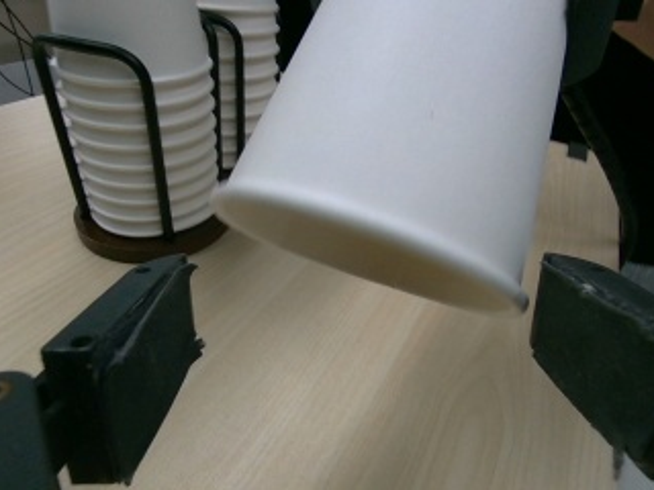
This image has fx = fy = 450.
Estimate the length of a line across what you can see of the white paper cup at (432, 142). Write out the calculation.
Actual size ≈ 6.1 cm
Endpoints: (262, 117), (541, 159)
Size in pixels = sqrt((541 - 262)^2 + (159 - 117)^2) = 282 px
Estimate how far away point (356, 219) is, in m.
0.079
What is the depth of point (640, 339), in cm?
6.8
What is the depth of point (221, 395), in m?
0.206
